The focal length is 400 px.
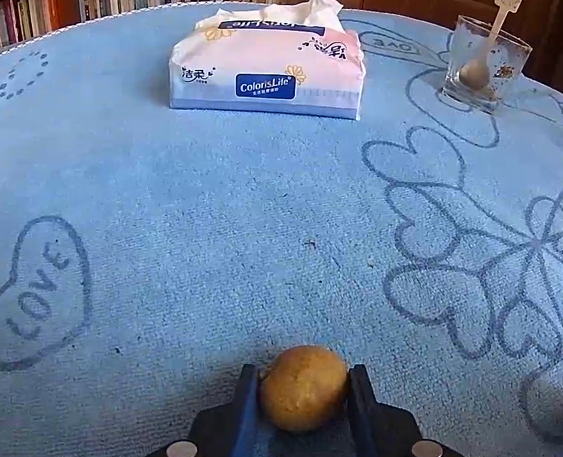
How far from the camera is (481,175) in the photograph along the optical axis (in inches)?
9.06

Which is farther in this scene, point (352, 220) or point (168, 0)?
point (168, 0)

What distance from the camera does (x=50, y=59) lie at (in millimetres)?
319

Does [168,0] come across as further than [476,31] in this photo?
Yes

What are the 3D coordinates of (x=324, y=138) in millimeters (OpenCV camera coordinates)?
(26, -55, 238)

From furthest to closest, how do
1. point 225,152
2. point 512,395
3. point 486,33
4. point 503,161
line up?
point 486,33
point 503,161
point 225,152
point 512,395

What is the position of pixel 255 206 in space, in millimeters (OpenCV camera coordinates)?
(-13, -11, 191)

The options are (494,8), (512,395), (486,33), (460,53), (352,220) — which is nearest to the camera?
(512,395)

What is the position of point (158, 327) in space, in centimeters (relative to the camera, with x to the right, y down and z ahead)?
(-4.7, 3.6, 14.1)

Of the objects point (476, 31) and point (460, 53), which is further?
point (460, 53)

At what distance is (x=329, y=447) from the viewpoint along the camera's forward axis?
0.111 m

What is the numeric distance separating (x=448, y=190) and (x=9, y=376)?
9.24 inches

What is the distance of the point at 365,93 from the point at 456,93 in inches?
3.79

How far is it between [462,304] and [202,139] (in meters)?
0.169

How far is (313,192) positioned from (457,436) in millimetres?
133

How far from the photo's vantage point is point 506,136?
277 millimetres

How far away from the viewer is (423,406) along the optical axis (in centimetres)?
12.3

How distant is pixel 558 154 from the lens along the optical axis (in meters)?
0.272

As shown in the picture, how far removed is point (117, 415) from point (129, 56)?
31.7 centimetres

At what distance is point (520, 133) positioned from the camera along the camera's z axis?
0.285 metres

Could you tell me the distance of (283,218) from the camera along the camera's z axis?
0.612 ft

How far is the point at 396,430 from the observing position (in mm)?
82

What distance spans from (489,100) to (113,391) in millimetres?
359
